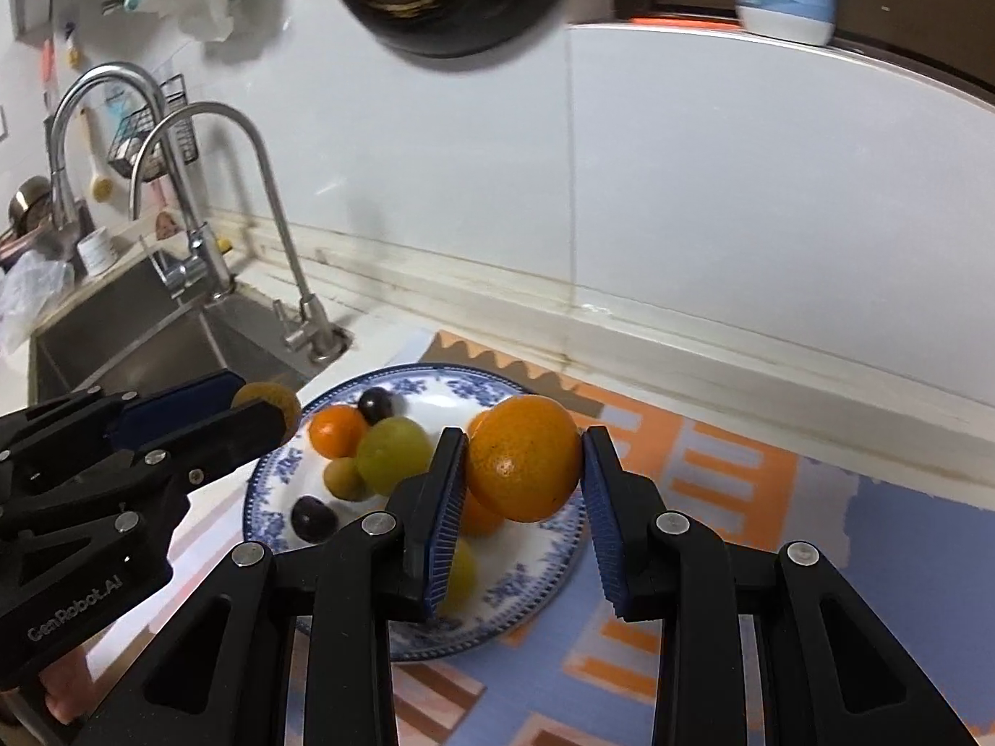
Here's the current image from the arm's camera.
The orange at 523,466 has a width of 2.9 cm.
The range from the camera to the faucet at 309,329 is 37.6 cm.
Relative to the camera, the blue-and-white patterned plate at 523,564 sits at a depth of 20.8 cm.
